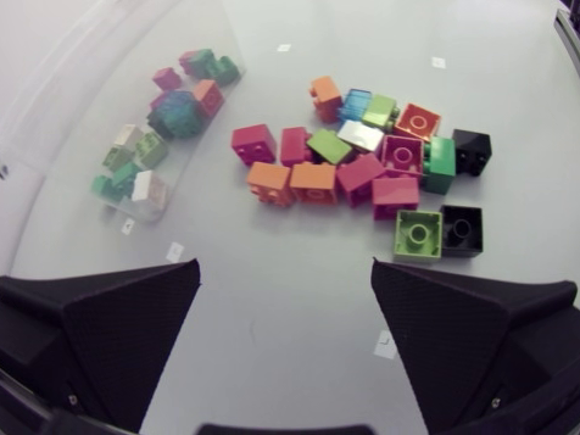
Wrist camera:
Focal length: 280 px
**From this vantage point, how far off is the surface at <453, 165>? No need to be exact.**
From where the picture was taken, the surface at <453, 165> is about 17 cm away.

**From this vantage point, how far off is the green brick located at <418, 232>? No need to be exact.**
From where the picture was taken, the green brick located at <418, 232> is about 18 cm away.

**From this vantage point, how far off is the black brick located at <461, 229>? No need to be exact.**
From where the picture was taken, the black brick located at <461, 229> is about 17 cm away.

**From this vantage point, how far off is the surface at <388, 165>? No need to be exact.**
From where the picture was taken, the surface at <388, 165> is about 20 cm away.

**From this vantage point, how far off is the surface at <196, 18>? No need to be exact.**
From where the picture was taken, the surface at <196, 18> is about 20 cm away.

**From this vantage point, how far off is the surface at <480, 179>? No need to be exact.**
From where the picture was taken, the surface at <480, 179> is about 19 cm away.

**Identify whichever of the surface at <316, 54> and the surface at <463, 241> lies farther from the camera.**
Of the surface at <316, 54> and the surface at <463, 241>, the more remote from the camera is the surface at <316, 54>.

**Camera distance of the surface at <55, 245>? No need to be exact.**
Along the camera's viewing axis, the surface at <55, 245> is 32 cm out.

